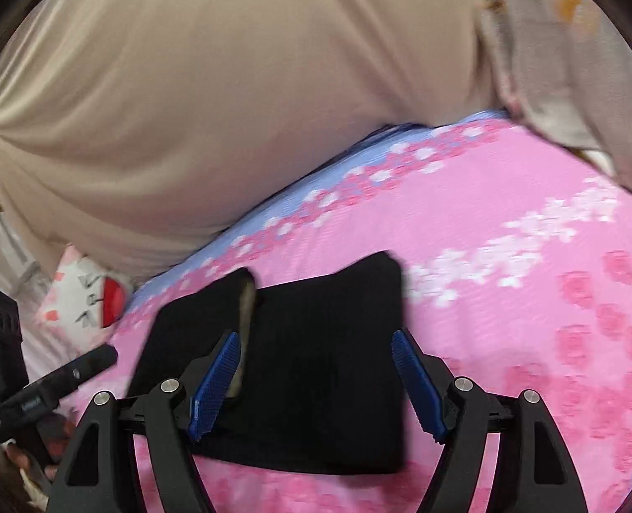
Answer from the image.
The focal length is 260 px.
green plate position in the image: Can't see any green plate.
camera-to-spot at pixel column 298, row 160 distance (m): 0.464
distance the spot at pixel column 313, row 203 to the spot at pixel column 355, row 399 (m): 0.343
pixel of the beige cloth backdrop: column 231, row 113
